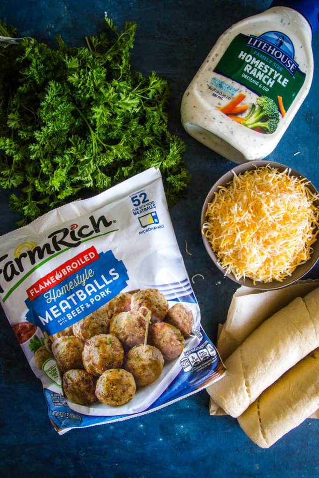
How far off is pixel <296, 320> from whoever took this picture? Tell me briefly.
Measured from the camera, pixel <296, 320> is 0.576 m away.

Distance of the bottle label from the lens? Answer in a sentence.
The bottle label lies at roughly 0.543 m from the camera.

From where this photo was taken, how far away is pixel <111, 335>? Tell me briefly.
Pixel <111, 335> is at a depth of 0.533 m.

From the camera, how far is pixel <134, 376>? Tell me briefly.
Measured from the camera, pixel <134, 376> is 0.531 m away.

Tell me the distance between the camera and pixel <14, 273>. Tell me briefly.
Pixel <14, 273> is at a depth of 0.545 m.

